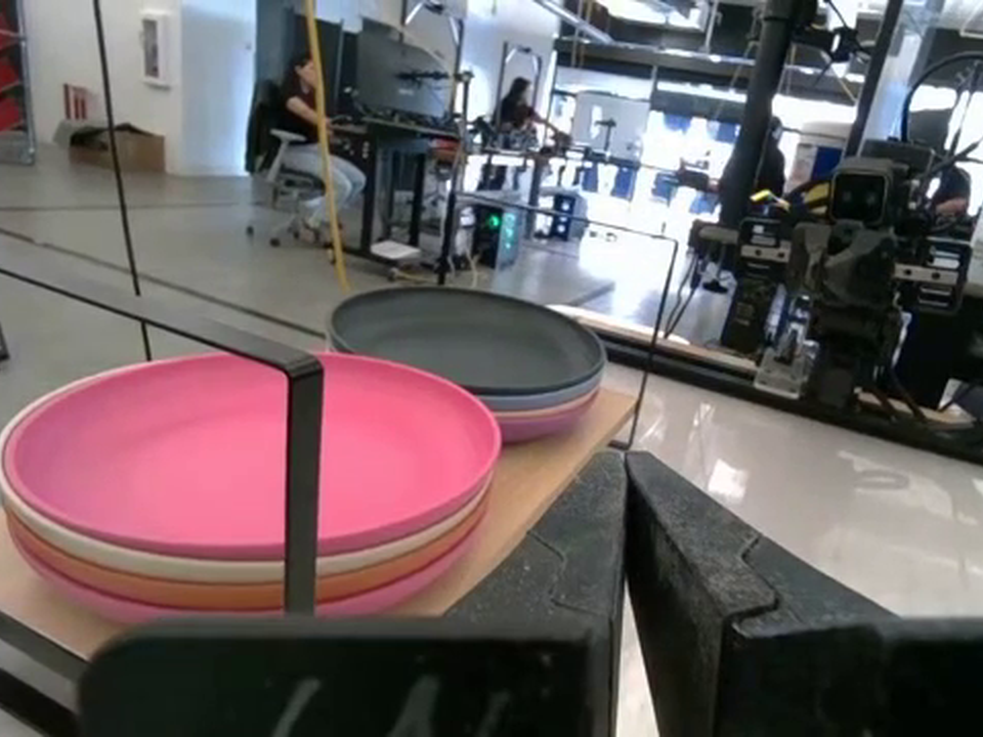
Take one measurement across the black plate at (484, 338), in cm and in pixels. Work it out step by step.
Physical span: about 19.3 cm
Edges: (332, 313), (603, 367)
Apparent span = sqrt((603 - 332)^2 + (367 - 313)^2) = 276 px
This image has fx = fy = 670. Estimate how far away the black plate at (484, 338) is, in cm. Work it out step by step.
Distance = focal length * physical span / apparent span = 670 * 19.3 / 276 = 46.9 cm
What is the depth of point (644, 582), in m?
0.085
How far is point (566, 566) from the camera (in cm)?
6.7
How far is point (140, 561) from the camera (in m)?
0.195
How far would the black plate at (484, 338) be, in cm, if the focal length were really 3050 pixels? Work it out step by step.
Distance = focal length * physical span / apparent span = 3050 * 19.3 / 276 = 213.3 cm
